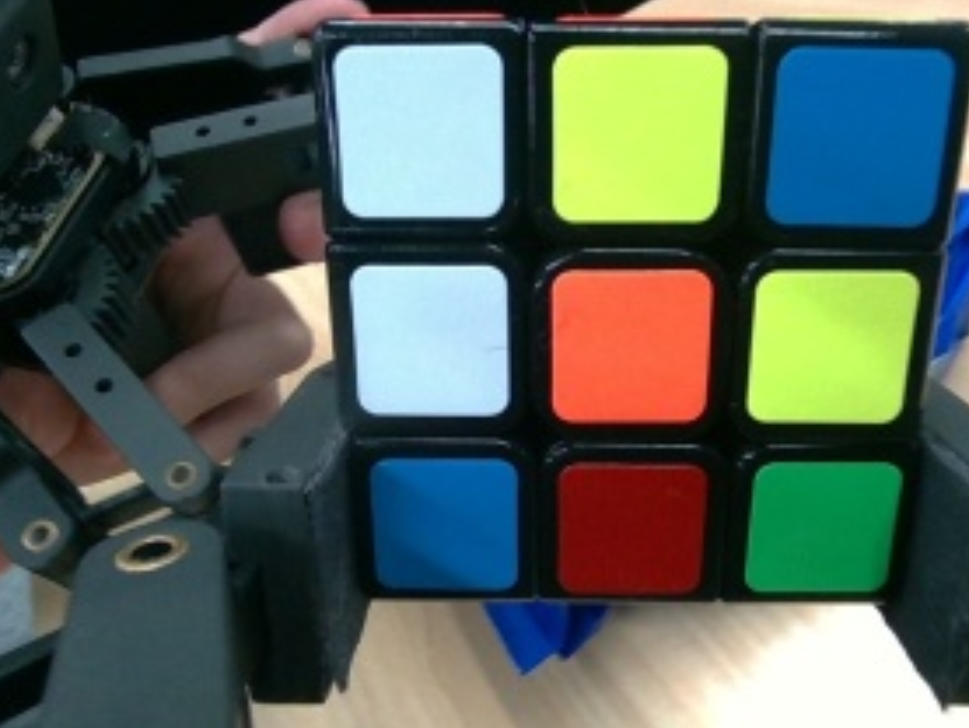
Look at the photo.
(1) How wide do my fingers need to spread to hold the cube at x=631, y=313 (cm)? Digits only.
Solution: 5.9
